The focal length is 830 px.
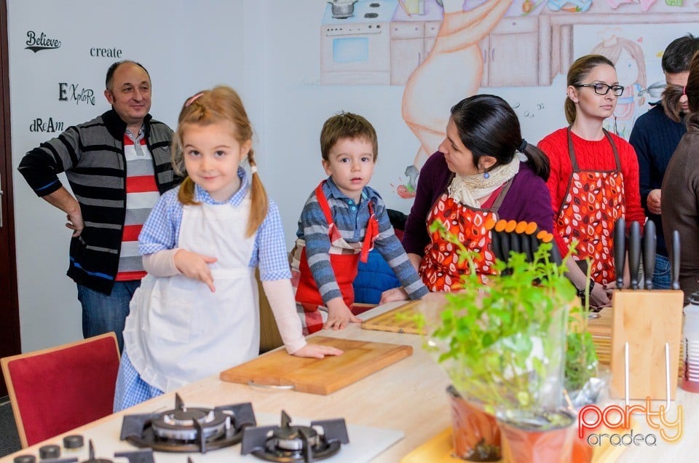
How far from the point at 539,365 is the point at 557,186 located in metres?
1.96

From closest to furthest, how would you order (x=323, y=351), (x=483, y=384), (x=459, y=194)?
(x=483, y=384), (x=323, y=351), (x=459, y=194)

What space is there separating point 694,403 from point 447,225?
3.47 ft

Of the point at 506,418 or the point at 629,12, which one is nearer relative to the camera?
the point at 506,418

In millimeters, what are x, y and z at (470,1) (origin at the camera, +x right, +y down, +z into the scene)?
(678, -1297, 4676)

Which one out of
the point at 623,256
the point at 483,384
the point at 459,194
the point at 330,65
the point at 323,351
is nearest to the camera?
the point at 483,384

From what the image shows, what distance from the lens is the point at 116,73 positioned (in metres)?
3.45

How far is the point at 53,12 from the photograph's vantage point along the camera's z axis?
421 centimetres

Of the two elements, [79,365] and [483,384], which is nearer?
[483,384]

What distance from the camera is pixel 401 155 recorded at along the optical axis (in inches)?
194

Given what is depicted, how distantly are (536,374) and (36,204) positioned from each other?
12.0 ft

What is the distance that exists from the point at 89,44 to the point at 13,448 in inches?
82.5

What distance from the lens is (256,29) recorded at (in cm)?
523

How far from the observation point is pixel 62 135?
3400mm

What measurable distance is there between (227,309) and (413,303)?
25.7 inches

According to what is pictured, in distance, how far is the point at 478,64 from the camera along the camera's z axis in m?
4.69

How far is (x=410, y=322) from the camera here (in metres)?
2.16

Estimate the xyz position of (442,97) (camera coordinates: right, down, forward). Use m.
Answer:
(0.54, -0.77, 4.80)

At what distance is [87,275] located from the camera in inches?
133

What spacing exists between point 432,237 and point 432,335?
1.48 metres

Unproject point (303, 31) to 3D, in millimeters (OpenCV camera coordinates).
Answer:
(-282, -1237, 5141)

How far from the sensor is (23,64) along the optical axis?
13.4ft

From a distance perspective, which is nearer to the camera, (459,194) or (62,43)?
(459,194)
